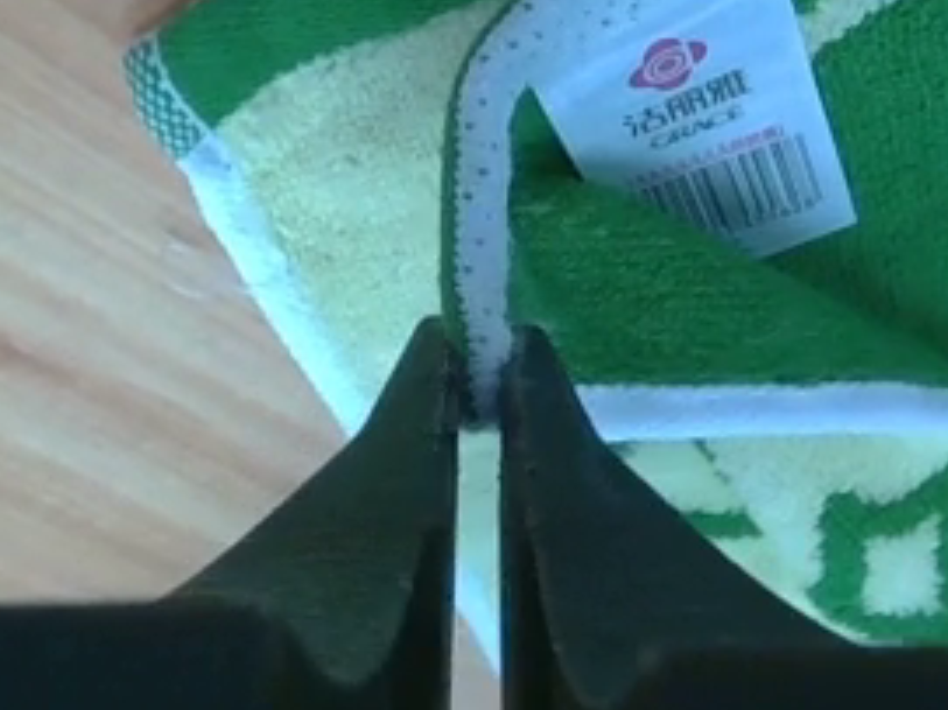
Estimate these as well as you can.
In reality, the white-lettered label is three centimetres wide.
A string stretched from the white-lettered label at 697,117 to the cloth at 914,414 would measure six centimetres.
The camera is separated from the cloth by eighteen centimetres.
